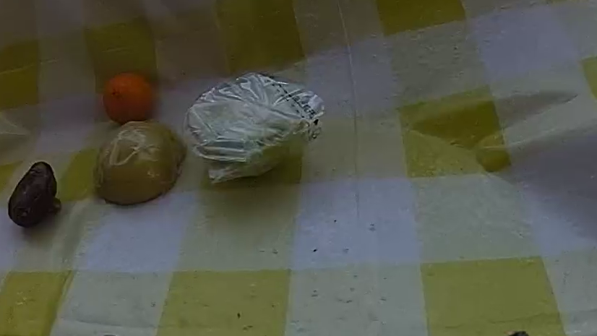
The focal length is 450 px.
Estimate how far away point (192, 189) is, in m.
0.244
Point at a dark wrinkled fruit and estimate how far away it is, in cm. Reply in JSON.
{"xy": [32, 194], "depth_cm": 22.9}
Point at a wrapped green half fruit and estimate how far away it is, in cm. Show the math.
Location: (251, 126)
Endpoints: (197, 154), (307, 89)
Apparent size = sqrt((307 - 197)^2 + (154 - 89)^2) = 128 px
Real size ≈ 6.7 cm
Depth = focal length * real size / apparent size = 450 * 6.7 / 128 = 23.6 cm
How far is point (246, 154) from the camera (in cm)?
21.2
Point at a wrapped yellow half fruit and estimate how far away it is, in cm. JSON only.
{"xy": [139, 171], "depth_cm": 23.6}
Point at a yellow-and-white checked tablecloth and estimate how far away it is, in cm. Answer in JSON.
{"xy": [355, 304], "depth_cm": 17.9}
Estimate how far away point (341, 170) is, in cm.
23.9
